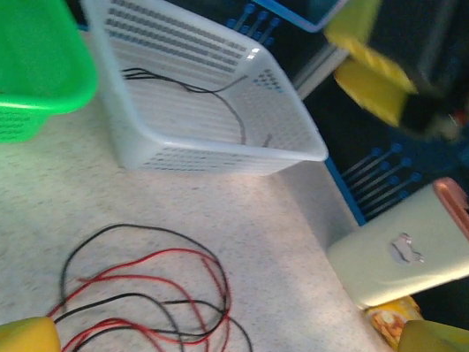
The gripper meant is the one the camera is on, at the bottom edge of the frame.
Give me the fingertip distance to the green basket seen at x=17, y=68. Answer in centimeters. Digits only.
42.6
